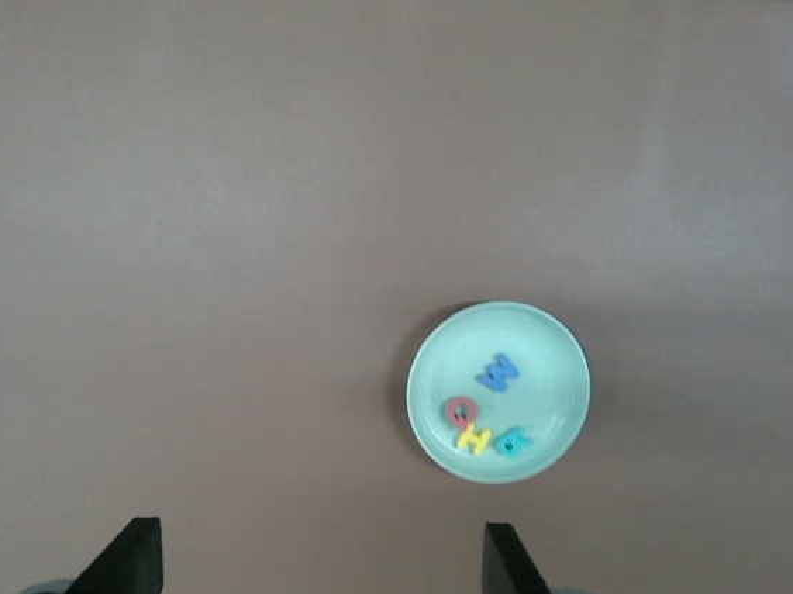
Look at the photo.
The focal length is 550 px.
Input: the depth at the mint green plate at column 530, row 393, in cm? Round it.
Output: 61 cm
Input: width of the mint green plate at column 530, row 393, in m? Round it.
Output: 0.20 m
